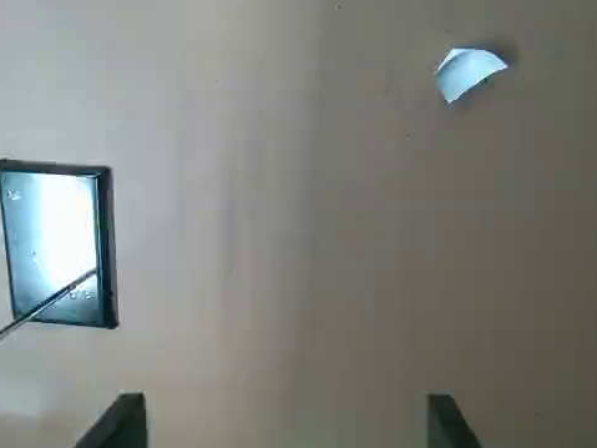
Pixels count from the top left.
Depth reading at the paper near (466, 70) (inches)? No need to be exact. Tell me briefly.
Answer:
20 inches, roughly.
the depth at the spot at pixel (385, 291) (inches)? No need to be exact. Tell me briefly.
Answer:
I'd say 23 inches.
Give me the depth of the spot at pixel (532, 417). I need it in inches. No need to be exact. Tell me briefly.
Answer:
Roughly 25 inches.
